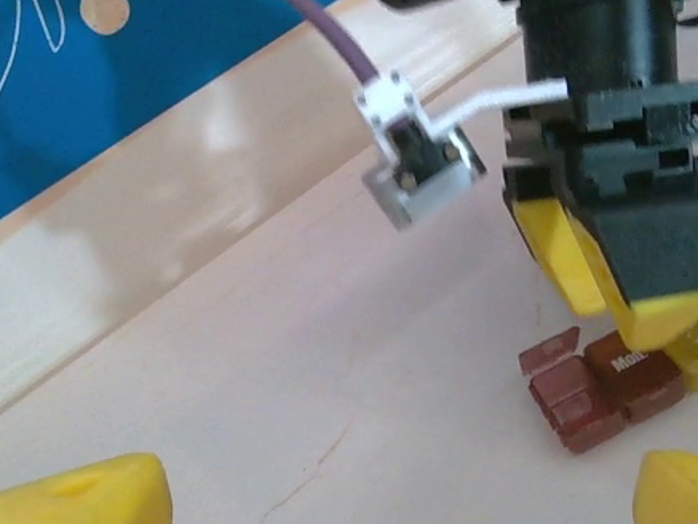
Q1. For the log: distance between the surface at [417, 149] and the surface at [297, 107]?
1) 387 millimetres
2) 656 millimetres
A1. 1

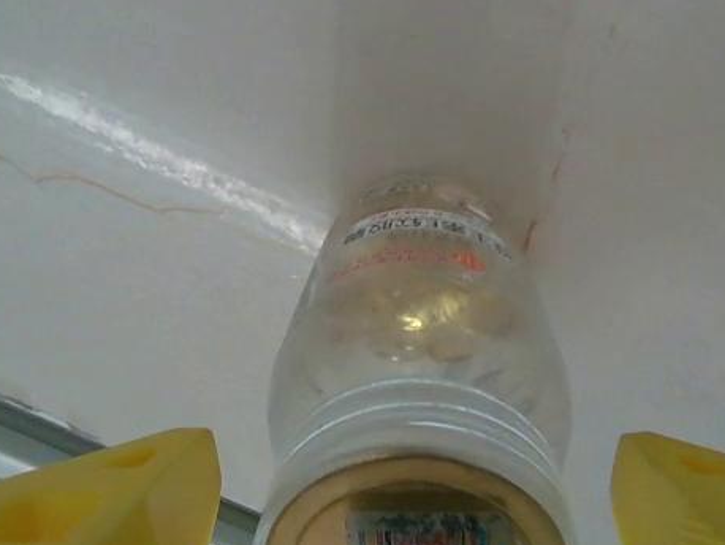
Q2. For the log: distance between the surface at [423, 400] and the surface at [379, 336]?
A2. 16 millimetres

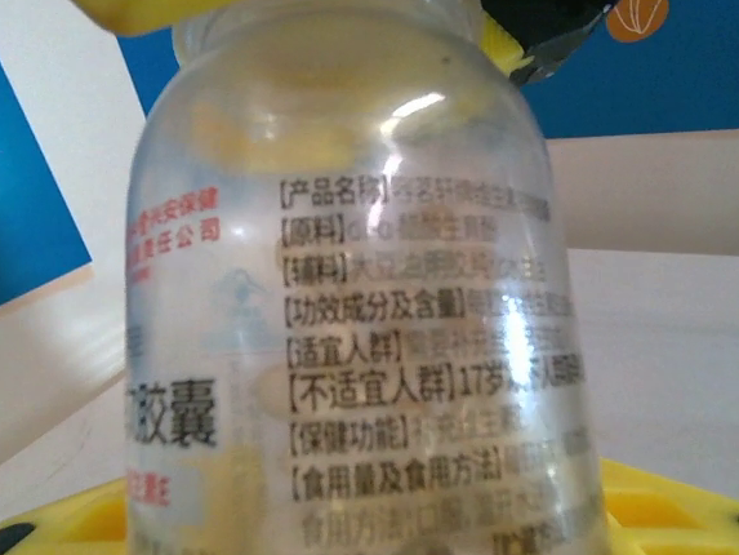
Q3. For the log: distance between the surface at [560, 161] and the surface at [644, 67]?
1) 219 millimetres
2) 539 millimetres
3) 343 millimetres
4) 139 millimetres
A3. 4

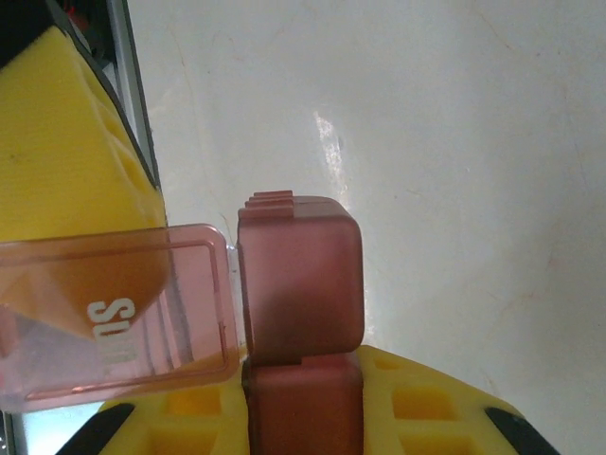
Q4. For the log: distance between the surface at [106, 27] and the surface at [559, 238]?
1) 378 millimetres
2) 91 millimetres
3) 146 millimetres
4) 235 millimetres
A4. 1

